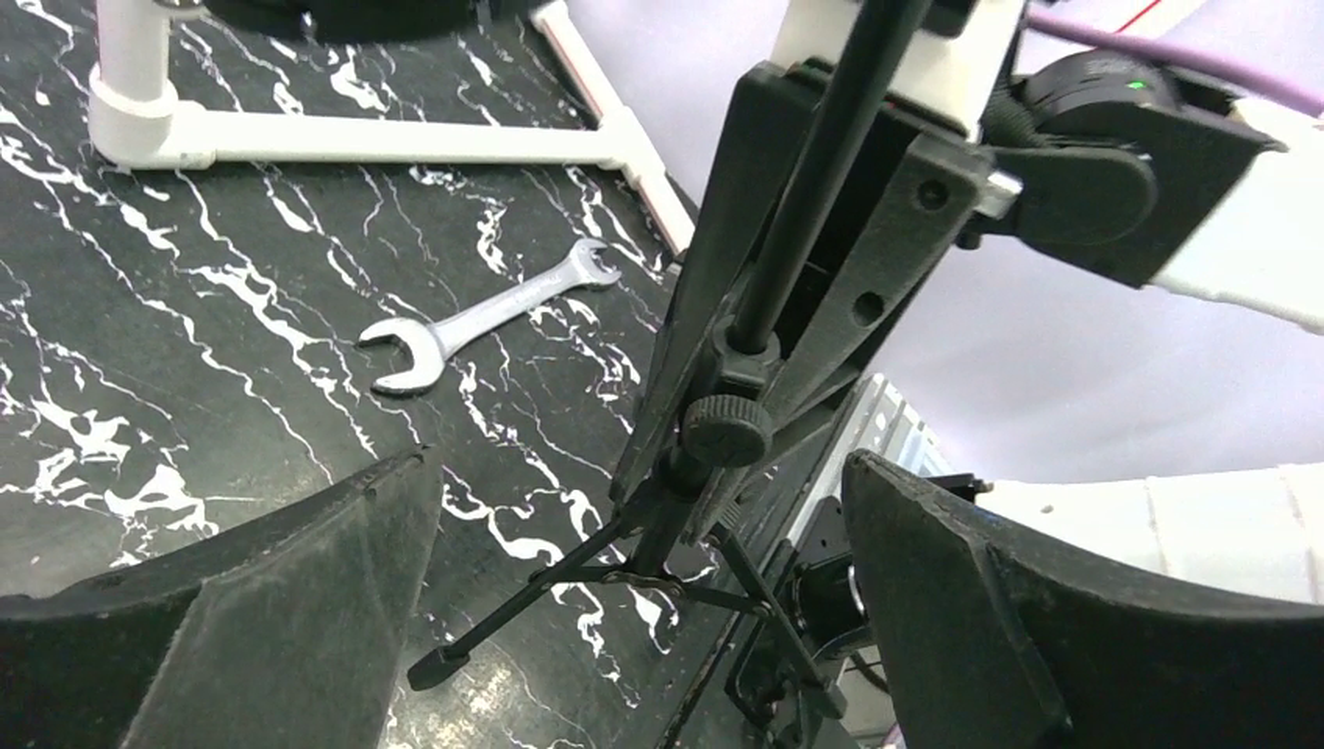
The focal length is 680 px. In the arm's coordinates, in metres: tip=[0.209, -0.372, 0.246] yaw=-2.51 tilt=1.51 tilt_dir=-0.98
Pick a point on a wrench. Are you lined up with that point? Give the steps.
Wrench: pixel (439, 339)
Spot straight below the gripper: (351, 663)
Gap right in the picture ≈ 0.005 m
Gap up in the picture ≈ 0.182 m
Picture right, in the arm's axes = (cos(yaw), sin(yaw)) = (cos(-2.51), sin(-2.51)) = (-0.807, -0.590)
Picture up, in the arm's axes = (-sin(yaw), cos(yaw)) = (0.590, -0.807)
Move = gap right × picture right + gap up × picture up = 0.005 × (-0.807, -0.590) + 0.182 × (0.590, -0.807) = (0.103, -0.150) m
Goal = tip + move = (0.209, -0.372) + (0.103, -0.150) = (0.312, -0.522) m
Length of the move = √(0.103² + (-0.150)²) = 0.182 m
Lined up (within 0.02 m)? 0.182 ≥ 0.02, so no
